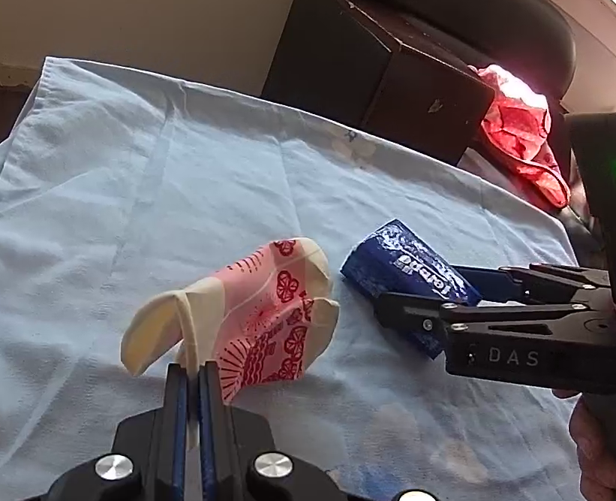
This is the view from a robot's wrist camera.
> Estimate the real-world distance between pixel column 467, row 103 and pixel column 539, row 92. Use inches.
29.5in
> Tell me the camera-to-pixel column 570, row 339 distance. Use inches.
6.0in
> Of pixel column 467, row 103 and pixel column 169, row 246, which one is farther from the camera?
Pixel column 467, row 103
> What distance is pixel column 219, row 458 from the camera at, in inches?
3.1in
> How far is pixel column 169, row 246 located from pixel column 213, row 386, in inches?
5.2in
